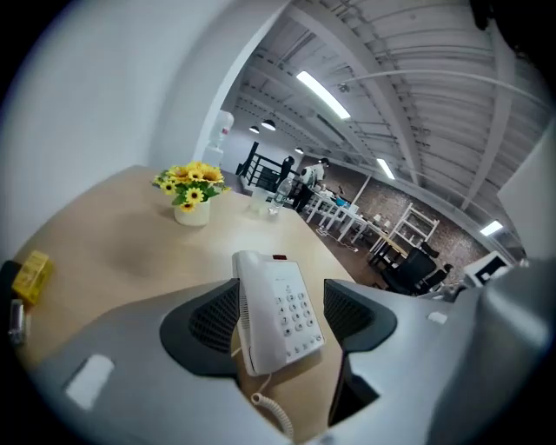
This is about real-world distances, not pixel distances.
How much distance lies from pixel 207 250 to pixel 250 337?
22.4cm

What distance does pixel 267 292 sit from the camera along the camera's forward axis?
0.211 m

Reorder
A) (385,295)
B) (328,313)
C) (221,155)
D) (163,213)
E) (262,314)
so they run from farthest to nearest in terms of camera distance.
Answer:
1. (221,155)
2. (163,213)
3. (262,314)
4. (328,313)
5. (385,295)

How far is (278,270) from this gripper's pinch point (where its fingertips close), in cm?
17.0

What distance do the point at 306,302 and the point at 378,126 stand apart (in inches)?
149.13

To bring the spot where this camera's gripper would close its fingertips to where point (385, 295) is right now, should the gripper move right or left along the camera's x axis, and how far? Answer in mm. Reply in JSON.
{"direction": "right", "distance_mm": 44}

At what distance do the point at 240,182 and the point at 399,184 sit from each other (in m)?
5.391

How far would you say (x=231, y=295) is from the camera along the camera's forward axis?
0.252ft

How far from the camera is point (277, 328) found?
0.587 ft

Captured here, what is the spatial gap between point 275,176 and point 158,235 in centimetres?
361.1

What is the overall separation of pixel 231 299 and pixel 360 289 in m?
0.080

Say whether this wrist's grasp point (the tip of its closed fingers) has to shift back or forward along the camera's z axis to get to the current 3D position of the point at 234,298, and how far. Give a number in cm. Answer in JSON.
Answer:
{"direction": "back", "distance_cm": 3.0}

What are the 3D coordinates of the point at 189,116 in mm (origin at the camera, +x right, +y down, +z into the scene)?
(-589, -671, 626)

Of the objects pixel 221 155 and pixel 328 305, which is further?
pixel 221 155

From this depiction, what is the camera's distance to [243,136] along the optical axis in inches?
182.28

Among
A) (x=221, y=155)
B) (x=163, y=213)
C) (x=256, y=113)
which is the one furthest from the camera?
(x=256, y=113)

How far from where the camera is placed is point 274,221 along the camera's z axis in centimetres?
64.1

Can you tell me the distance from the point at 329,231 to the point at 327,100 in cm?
320.9

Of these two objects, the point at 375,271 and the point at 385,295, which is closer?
the point at 385,295

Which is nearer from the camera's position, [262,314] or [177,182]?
[262,314]

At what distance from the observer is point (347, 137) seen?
3297 mm

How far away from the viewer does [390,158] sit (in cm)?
306.1

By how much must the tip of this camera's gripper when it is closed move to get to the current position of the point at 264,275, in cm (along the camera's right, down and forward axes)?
(-3.6, 5.3, 12.1)

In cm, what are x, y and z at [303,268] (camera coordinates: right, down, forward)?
(8.1, 16.6, 42.3)

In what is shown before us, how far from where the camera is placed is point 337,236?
3670 mm

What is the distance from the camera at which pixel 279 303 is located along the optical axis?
0.213 meters

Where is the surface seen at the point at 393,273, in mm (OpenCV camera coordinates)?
(1926, 924, 1722)
